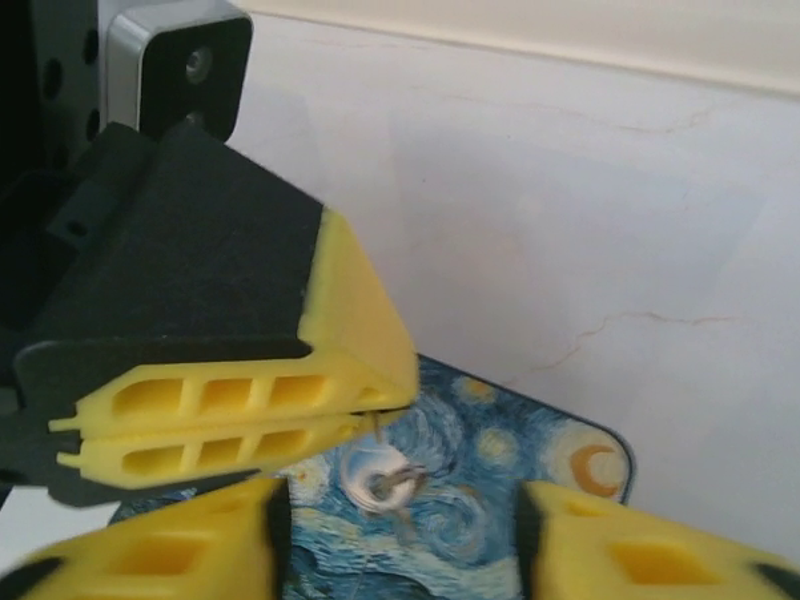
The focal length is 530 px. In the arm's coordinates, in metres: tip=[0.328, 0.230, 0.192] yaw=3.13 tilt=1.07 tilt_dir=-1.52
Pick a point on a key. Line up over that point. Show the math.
Key: at (384, 486)
Going straight down, the gripper lands at: (433, 584)
Offset right in the picture ≈ -0.018 m
Offset up in the picture ≈ 0.034 m
Picture right, in the arm's axes = (cos(yaw), sin(yaw)) = (cos(3.13), sin(3.13)) = (-1.000, 0.012)
Picture up, in the arm's axes = (-sin(yaw), cos(yaw)) = (-0.012, -1.000)
Move = offset right × picture right + offset up × picture up = -0.018 × (-1.000, 0.012) + 0.034 × (-0.012, -1.000) = (0.018, -0.034) m
New position = tip + move = (0.328, 0.230) + (0.018, -0.034) = (0.346, 0.196) m
Length of the move = √(0.018² + (-0.034)²) = 0.038 m
Lined up before moving (within 0.02 m)? 0.038 ≥ 0.02, so no
